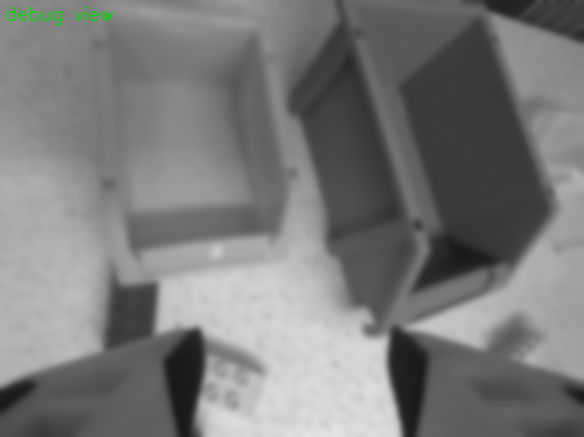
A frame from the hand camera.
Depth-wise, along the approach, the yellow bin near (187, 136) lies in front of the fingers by 22.7 centimeters.
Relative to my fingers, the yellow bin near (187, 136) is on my left.
